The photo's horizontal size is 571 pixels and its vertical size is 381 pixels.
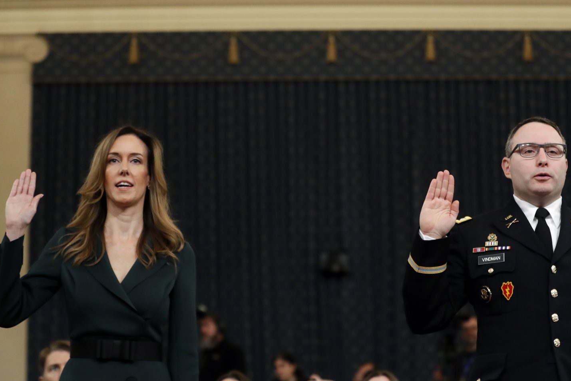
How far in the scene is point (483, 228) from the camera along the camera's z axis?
5790 mm

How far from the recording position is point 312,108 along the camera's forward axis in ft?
61.9

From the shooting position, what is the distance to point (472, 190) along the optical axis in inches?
733

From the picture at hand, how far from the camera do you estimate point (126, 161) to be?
18.5ft

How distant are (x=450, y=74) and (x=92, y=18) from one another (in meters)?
3.41

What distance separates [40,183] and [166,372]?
13280mm

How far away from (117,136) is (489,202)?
1308 cm

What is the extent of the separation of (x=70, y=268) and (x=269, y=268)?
1309cm

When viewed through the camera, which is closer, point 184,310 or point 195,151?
point 184,310

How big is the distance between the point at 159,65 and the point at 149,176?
1316 cm

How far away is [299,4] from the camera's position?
18696 mm

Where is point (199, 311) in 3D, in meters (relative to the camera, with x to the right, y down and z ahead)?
(-0.68, 0.96, 15.94)

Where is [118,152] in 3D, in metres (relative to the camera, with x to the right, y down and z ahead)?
(-0.47, -0.11, 5.64)

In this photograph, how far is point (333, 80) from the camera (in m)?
18.9

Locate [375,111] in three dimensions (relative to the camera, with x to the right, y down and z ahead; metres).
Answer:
(0.85, -0.74, 18.84)

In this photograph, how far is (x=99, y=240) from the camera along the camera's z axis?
5.58 metres

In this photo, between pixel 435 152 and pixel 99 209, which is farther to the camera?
pixel 435 152

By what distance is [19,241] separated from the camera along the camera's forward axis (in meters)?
5.22

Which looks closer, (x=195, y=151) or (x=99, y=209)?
(x=99, y=209)

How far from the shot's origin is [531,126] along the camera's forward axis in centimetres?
569

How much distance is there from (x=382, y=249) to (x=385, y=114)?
4.35 feet
